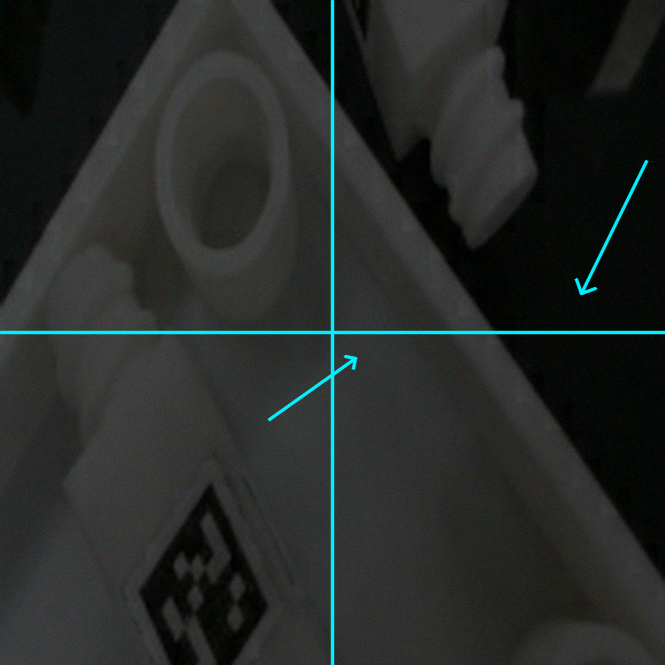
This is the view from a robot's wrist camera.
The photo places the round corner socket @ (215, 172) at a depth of 16.0 cm.
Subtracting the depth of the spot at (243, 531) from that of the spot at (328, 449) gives 3.2 cm.
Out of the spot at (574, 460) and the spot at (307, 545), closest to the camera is the spot at (574, 460).
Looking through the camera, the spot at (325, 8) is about 17.4 cm away.
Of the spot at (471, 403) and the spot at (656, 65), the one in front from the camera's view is the spot at (471, 403).
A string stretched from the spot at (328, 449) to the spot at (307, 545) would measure 1.6 cm.
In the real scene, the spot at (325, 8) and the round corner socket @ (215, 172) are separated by 4.6 cm, point to point.
